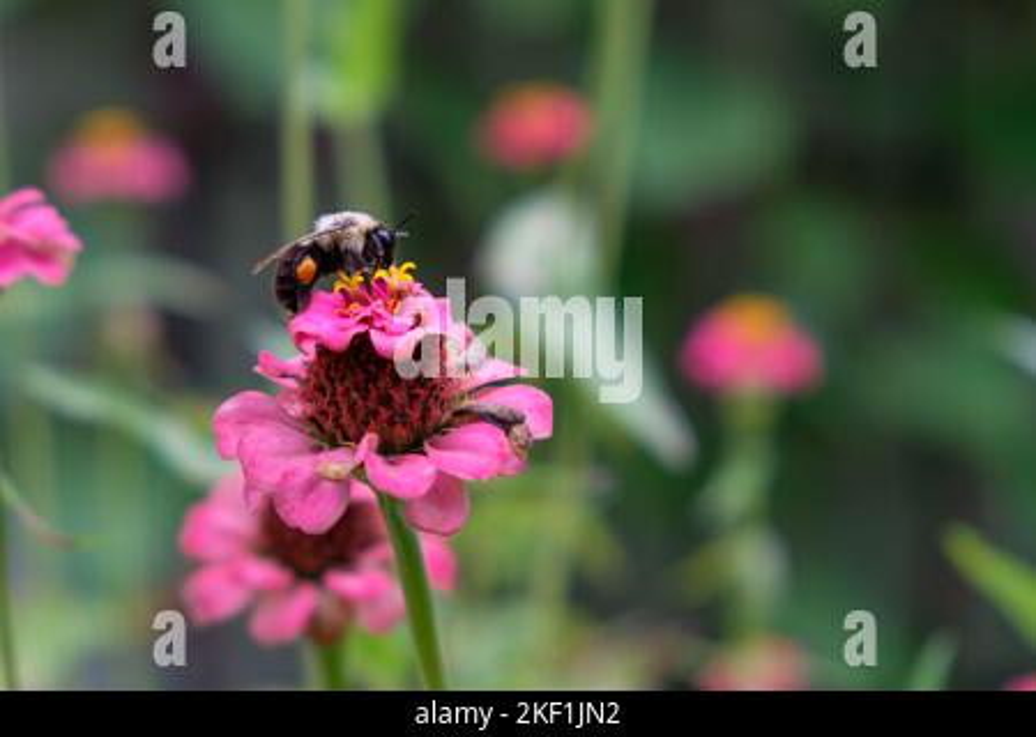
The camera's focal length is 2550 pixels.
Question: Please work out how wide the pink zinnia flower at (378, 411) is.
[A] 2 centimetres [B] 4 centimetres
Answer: B

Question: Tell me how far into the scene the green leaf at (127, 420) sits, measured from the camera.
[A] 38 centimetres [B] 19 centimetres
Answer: A

